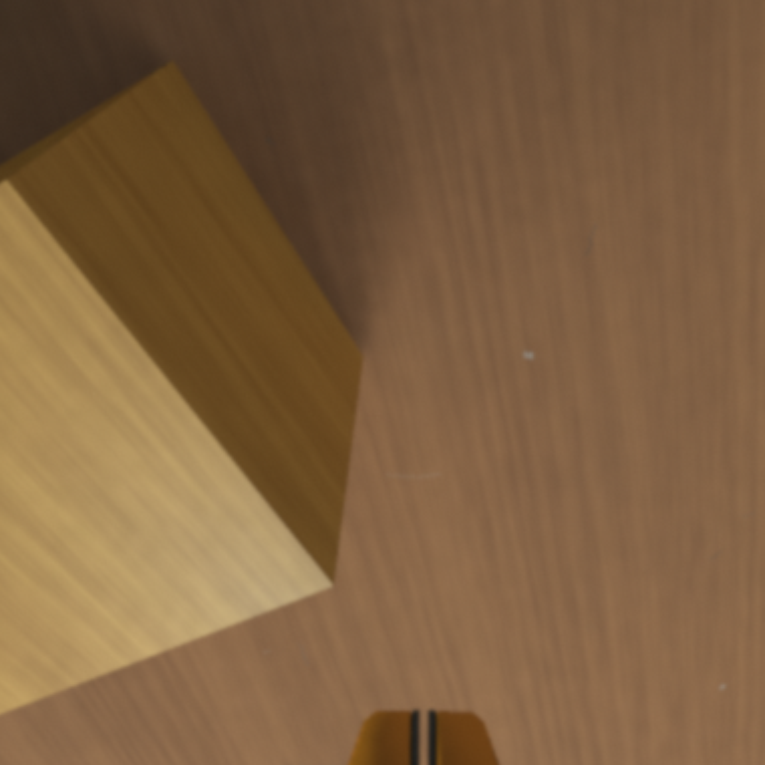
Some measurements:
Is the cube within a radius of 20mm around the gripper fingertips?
no
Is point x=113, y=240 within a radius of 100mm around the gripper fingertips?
yes
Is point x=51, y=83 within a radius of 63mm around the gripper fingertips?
no
